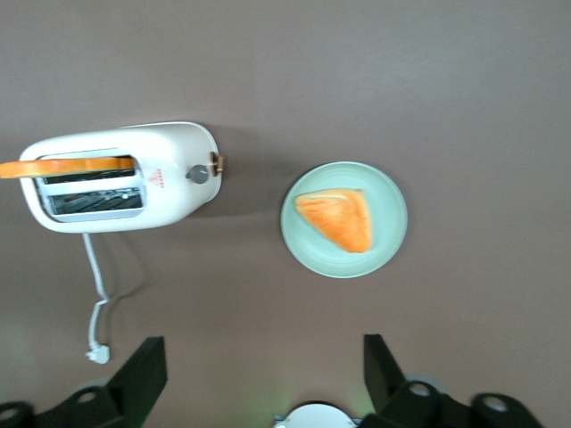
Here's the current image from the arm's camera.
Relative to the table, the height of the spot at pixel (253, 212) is 0.0 centimeters.
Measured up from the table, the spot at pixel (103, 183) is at 15.6 centimeters.
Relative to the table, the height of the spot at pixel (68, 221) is 15.7 centimeters.
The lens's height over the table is 56.6 centimeters.
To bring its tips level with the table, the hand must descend 43.3 centimeters.
